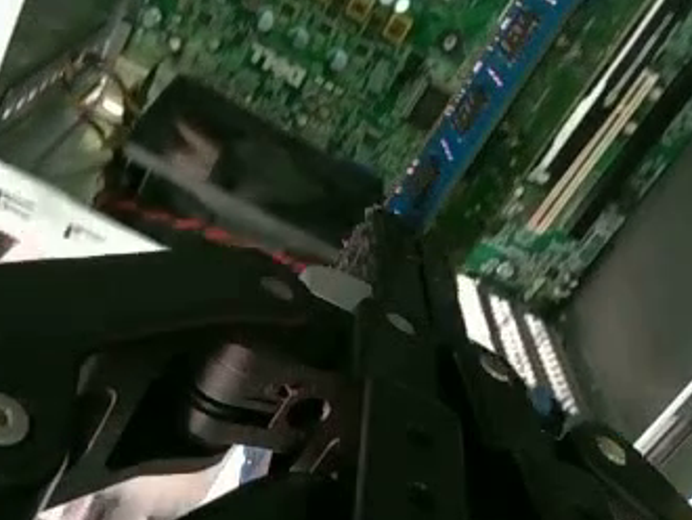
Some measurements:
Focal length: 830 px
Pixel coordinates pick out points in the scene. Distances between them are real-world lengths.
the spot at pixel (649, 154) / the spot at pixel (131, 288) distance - 0.338 m
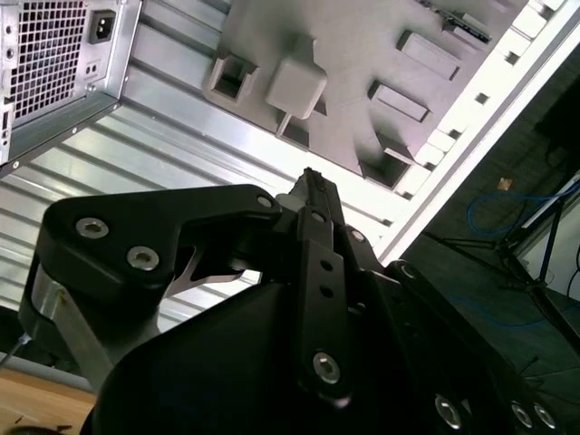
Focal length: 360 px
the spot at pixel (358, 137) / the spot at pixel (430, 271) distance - 1.290 m
